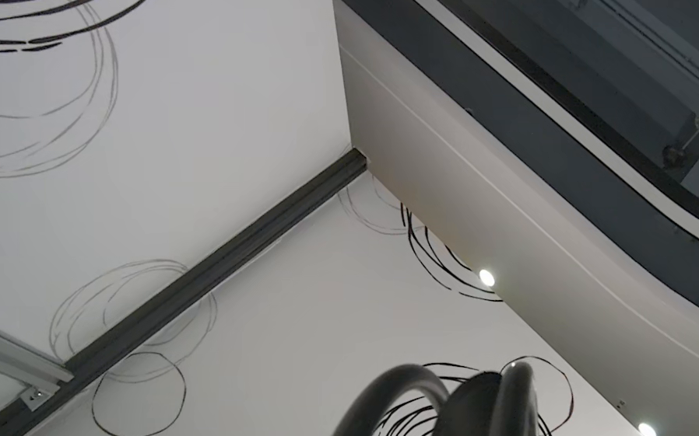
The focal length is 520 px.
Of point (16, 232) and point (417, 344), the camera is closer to point (16, 232).
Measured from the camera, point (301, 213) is 90.9 cm away.
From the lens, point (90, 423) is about 78.9 cm away.
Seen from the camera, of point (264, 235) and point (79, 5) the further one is point (264, 235).
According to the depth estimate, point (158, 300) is 84.3 cm from the camera.
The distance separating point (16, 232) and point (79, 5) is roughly 23.5 cm.
